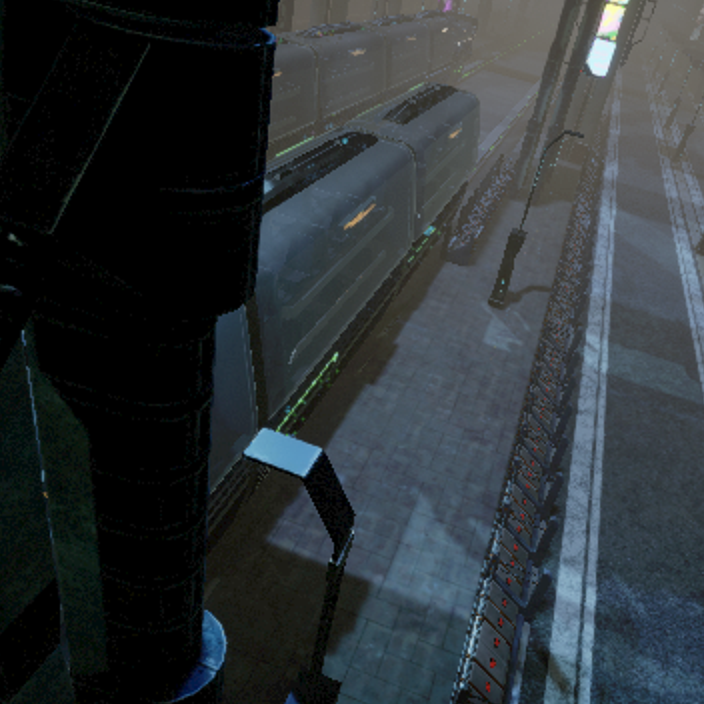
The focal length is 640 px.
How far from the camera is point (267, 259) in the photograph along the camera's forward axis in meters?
13.0

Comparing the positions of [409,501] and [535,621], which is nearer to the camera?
[535,621]

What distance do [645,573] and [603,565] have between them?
33.1 inches

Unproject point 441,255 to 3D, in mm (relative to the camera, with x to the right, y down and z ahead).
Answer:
(3166, -3382, 21861)

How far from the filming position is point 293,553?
11292 millimetres

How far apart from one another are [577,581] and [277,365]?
6.94m

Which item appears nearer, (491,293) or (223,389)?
(223,389)

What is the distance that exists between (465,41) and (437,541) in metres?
43.9

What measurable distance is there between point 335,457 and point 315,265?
12.9ft

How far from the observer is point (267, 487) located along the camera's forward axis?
13419mm

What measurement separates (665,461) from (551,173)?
20264mm

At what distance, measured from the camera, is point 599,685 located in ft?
32.4

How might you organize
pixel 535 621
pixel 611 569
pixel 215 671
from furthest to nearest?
pixel 611 569 → pixel 535 621 → pixel 215 671

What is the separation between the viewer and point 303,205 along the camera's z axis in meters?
14.3

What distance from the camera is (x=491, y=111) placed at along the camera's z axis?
1892 inches

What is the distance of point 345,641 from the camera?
1007 centimetres

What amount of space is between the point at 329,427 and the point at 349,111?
766 inches

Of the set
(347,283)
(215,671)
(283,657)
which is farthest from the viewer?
(347,283)

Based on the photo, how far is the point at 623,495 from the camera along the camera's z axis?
1349 centimetres

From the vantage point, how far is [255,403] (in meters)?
10.0

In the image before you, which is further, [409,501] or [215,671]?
[409,501]

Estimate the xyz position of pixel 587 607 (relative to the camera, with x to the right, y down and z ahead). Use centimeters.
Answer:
(420, 451, 1105)

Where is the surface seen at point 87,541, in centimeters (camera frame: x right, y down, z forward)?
(-84, 61, 222)
